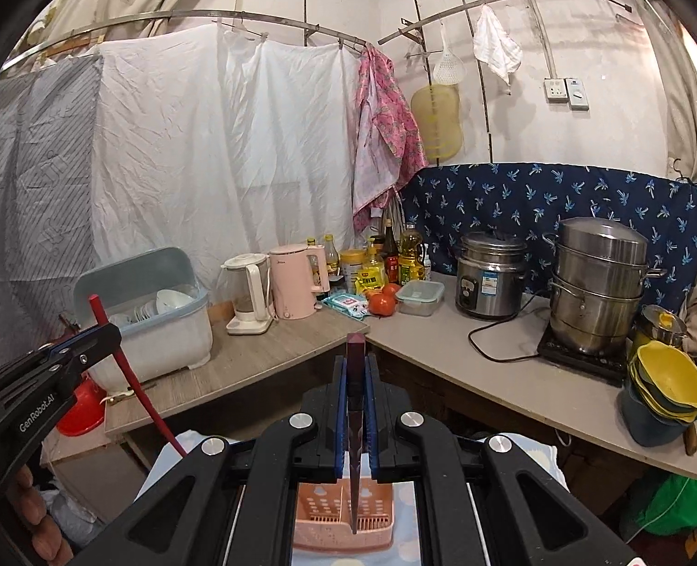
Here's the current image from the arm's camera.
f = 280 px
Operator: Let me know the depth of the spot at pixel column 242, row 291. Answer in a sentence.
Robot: In this image, the depth of the spot at pixel column 242, row 291 is roughly 903 mm.
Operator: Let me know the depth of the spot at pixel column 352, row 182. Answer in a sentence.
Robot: In this image, the depth of the spot at pixel column 352, row 182 is roughly 1207 mm.
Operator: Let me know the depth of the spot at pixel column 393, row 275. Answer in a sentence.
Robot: In this image, the depth of the spot at pixel column 393, row 275 is roughly 1163 mm.
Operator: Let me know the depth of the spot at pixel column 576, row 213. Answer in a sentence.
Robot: In this image, the depth of the spot at pixel column 576, row 213 is roughly 740 mm.
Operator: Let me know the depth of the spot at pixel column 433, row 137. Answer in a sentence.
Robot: In this image, the depth of the spot at pixel column 433, row 137 is roughly 1219 mm.
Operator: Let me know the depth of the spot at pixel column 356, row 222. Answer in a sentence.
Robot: In this image, the depth of the spot at pixel column 356, row 222 is roughly 1277 mm.
